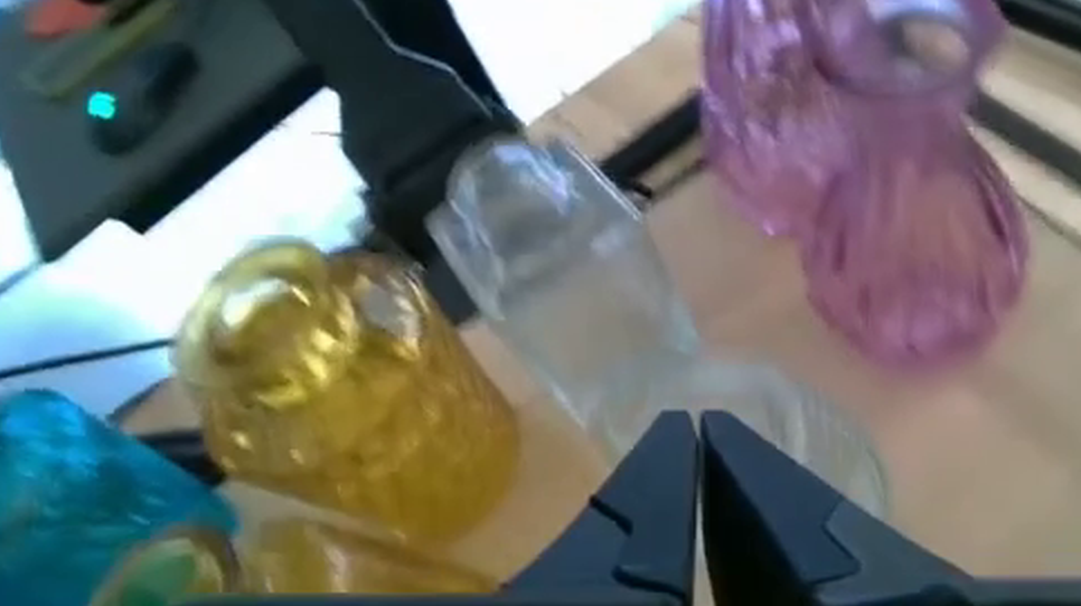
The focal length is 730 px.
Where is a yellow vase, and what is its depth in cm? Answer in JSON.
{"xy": [359, 419], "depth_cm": 18.9}
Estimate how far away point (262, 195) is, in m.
0.66
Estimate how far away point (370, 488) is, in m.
0.20
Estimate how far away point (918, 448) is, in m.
0.21
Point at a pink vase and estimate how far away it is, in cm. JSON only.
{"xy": [916, 238], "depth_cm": 17.6}
